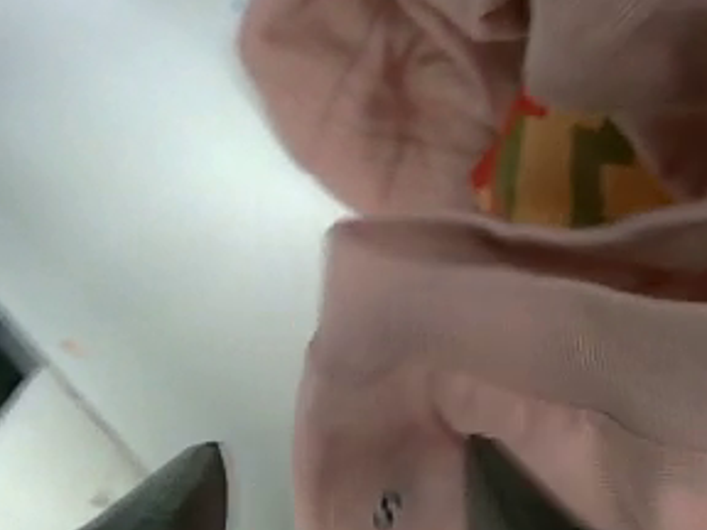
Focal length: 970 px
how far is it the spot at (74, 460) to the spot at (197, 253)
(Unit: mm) 82mm
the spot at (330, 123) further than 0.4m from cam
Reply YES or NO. NO
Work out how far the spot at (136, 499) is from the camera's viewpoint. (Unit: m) 0.116m
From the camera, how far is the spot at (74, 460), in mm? 322mm
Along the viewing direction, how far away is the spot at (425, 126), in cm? 26.9cm
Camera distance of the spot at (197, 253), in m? 0.310m
